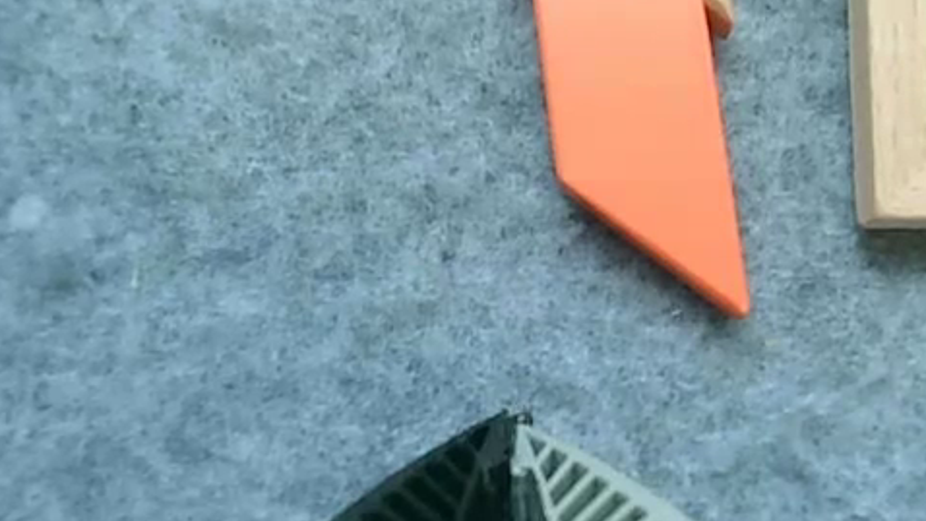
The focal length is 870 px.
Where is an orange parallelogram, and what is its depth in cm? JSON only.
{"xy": [634, 115], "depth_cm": 12.8}
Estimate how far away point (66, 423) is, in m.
0.13
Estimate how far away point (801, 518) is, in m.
0.13
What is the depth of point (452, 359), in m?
0.14
